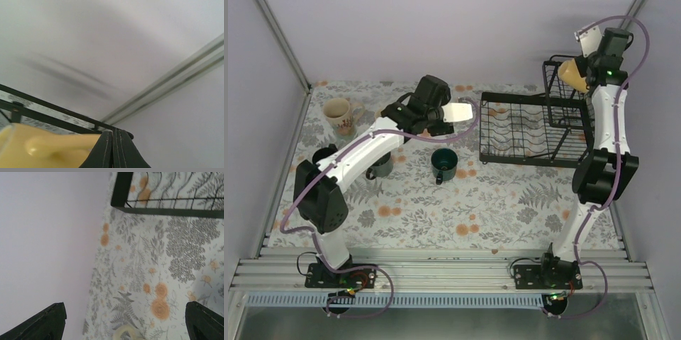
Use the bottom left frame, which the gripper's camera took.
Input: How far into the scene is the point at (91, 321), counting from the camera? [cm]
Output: 50.3 centimetres
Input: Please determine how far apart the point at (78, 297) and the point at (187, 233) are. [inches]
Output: 14.9 inches
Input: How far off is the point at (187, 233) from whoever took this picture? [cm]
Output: 30.1 centimetres
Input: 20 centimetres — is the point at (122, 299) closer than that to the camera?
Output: no
